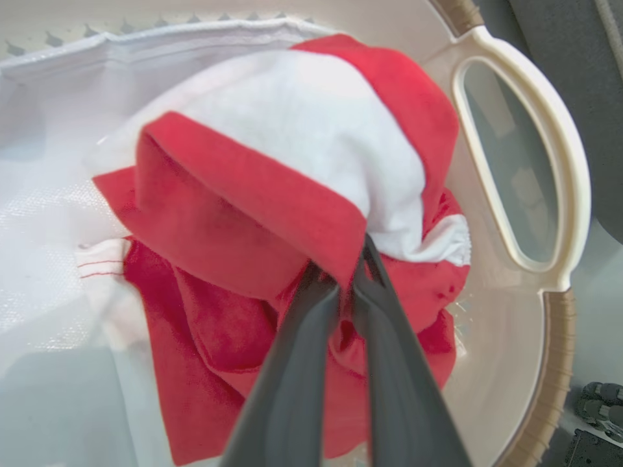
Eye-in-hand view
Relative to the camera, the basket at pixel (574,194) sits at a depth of 11.5 cm.
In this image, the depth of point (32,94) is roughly 12.0 cm.
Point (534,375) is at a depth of 14.1 cm.
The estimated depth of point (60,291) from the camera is 15.6 cm.
